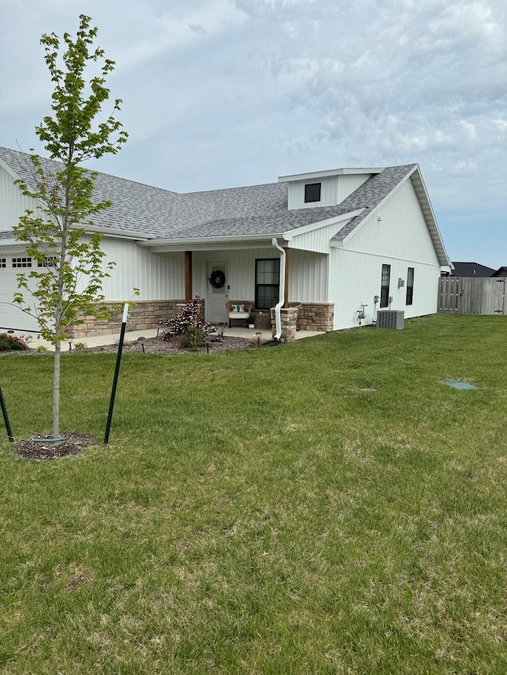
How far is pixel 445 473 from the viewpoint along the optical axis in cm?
358

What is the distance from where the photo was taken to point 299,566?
2.45m

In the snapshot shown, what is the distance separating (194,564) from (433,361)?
7002 millimetres

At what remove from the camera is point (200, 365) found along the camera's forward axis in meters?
8.16

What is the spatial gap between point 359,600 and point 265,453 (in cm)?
188

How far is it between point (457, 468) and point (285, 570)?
1973 mm

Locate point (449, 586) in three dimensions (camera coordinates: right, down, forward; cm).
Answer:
(100, 127, 228)

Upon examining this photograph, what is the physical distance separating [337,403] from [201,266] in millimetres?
10491

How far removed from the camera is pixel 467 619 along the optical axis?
6.76 ft

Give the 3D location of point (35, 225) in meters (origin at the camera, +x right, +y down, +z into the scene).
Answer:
(-1.99, -1.02, 4.07)

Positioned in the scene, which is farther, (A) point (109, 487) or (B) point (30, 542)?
(A) point (109, 487)

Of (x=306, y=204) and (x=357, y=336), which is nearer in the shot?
(x=357, y=336)

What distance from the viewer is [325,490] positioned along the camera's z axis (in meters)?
3.34

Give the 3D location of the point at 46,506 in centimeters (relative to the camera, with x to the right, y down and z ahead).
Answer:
(-143, 116, 308)

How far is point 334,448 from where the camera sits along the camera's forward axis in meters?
4.13

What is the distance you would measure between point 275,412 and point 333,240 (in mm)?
8412

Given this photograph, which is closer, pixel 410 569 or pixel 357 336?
pixel 410 569

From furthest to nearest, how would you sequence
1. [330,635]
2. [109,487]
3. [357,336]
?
[357,336]
[109,487]
[330,635]

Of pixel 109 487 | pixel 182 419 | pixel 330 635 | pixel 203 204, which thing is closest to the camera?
pixel 330 635

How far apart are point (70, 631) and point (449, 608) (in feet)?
5.76

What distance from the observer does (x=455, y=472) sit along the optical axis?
3.62m

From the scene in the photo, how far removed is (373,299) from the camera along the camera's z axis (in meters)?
15.6

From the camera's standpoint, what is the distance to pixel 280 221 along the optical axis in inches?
506
